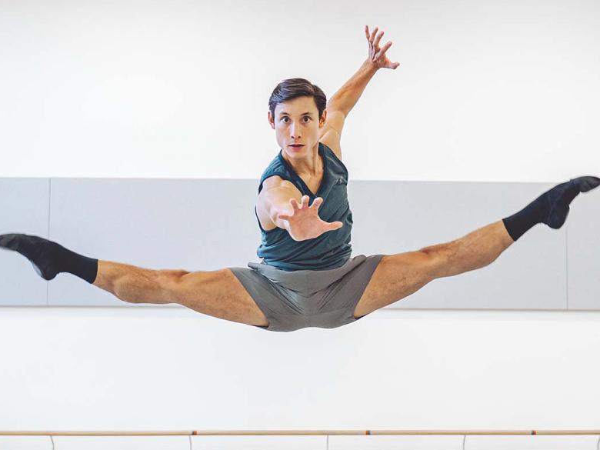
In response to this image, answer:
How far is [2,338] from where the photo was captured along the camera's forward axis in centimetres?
524

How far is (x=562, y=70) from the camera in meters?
5.27

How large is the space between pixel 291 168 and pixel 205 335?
2583mm

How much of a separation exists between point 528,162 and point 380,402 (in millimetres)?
1847

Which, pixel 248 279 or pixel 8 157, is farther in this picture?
pixel 8 157

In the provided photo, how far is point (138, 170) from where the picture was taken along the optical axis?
527 cm

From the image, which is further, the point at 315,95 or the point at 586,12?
the point at 586,12

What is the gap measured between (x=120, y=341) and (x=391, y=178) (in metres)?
2.05

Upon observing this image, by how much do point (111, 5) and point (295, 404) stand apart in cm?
291

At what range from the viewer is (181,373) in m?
5.17

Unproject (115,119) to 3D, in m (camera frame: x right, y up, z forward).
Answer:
(-1.22, 0.70, 5.30)

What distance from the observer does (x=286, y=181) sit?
276 cm

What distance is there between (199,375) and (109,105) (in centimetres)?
187

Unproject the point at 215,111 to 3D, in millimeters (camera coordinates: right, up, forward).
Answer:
(-559, 744, 5263)

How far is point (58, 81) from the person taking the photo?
5.35 m

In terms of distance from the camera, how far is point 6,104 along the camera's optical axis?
17.6 feet

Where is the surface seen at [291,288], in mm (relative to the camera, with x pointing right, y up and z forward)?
(-29, -228, 2886)

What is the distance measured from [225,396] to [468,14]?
2.99 meters

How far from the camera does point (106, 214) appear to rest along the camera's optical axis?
523cm

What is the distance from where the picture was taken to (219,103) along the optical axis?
5.27 metres

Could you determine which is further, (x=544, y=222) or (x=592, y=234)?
(x=592, y=234)
